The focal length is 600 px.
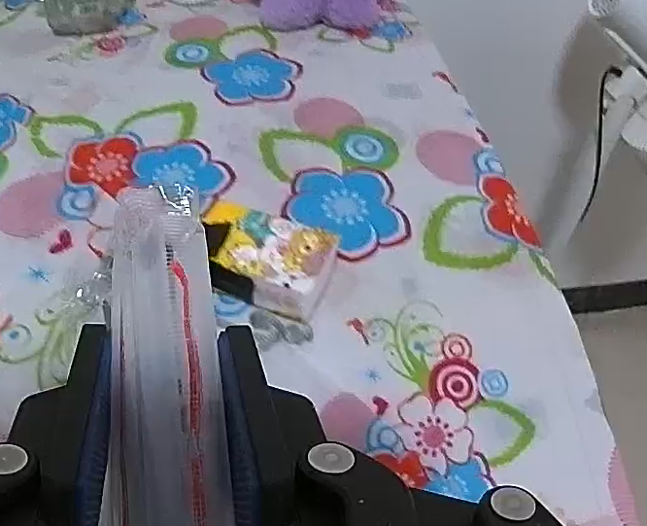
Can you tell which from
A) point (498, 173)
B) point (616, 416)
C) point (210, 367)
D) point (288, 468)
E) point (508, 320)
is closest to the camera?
point (288, 468)

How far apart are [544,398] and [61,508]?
27.3 cm

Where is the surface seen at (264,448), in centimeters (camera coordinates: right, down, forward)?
(-0.8, 2.7, 8.4)

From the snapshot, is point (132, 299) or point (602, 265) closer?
point (132, 299)

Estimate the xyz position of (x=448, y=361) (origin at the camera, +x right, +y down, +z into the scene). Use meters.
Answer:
(0.066, 0.051, 0.305)

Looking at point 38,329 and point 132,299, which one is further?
point 38,329

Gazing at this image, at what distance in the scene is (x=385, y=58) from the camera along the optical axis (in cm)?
51.7

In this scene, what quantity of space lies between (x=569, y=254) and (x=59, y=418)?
3.865 ft

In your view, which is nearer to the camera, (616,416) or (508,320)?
(508,320)

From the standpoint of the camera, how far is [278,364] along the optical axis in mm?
294

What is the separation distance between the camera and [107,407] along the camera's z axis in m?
0.095

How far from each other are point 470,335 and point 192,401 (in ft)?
0.794

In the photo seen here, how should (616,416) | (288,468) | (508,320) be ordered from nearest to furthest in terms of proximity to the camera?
1. (288,468)
2. (508,320)
3. (616,416)

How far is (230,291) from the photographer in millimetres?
311

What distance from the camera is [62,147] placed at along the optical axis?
39.6cm

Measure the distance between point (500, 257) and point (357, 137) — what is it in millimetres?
141

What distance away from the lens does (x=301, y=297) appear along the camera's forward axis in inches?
11.63

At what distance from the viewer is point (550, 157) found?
917 millimetres

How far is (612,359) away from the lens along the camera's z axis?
1.225m

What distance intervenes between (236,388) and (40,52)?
0.517 metres

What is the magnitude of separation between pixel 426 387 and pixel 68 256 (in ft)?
0.702

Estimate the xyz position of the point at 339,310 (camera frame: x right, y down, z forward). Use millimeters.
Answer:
(9, 25, 322)

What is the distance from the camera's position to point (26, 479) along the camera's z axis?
0.229 ft
